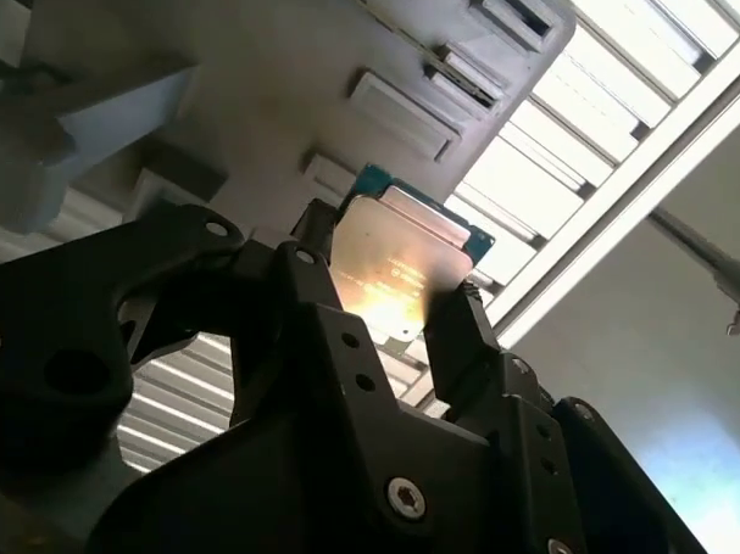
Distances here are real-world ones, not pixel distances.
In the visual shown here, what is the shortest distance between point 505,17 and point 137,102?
153 mm

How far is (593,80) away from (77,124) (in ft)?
0.759

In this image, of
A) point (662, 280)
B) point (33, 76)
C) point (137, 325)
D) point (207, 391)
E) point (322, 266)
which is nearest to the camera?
point (137, 325)

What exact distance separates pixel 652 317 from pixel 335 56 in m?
1.363

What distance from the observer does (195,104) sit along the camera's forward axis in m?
0.244

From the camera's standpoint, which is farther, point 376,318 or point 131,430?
point 131,430

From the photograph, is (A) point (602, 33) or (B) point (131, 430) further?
(B) point (131, 430)

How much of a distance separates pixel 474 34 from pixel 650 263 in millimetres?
1209

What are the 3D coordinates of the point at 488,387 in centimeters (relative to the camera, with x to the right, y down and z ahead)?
(2.8, 2.6, 11.3)

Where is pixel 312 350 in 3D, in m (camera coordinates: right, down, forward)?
(-0.010, 0.013, 0.083)

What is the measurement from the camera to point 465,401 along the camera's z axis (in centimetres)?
12.0

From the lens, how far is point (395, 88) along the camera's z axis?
234mm

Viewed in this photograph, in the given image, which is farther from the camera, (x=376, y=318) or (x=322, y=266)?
(x=376, y=318)

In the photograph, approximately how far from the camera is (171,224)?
0.099 metres

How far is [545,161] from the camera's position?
266mm

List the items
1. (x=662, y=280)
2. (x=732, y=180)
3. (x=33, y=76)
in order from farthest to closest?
1. (x=662, y=280)
2. (x=732, y=180)
3. (x=33, y=76)

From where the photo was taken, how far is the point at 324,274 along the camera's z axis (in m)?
0.107

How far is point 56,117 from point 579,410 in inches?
6.03

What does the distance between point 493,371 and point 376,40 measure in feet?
0.585

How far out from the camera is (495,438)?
0.091 meters

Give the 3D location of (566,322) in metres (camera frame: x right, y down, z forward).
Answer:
(0.546, 0.126, 1.331)

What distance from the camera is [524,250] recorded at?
29.3 cm

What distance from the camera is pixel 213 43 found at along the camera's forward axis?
0.754 ft
